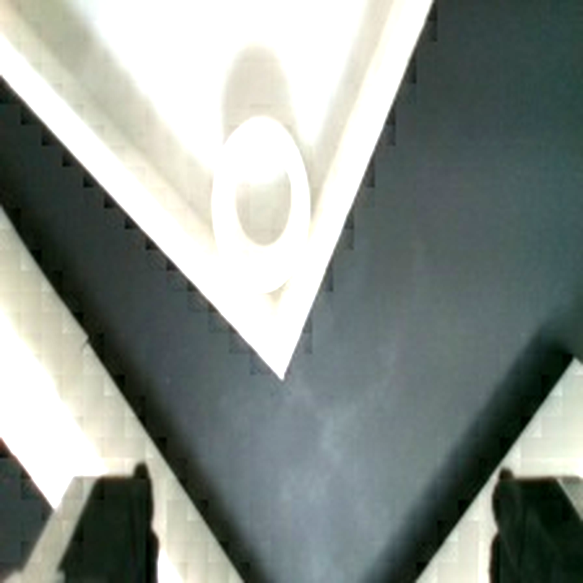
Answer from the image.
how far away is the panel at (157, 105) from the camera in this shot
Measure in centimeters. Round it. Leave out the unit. 16
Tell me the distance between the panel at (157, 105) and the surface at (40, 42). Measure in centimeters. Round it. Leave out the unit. 4
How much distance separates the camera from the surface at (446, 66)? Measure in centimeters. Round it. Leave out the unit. 16
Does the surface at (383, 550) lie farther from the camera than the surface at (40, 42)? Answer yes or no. Yes.
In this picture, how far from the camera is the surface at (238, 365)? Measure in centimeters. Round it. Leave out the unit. 18
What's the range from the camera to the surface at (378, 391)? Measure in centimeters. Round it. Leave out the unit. 18
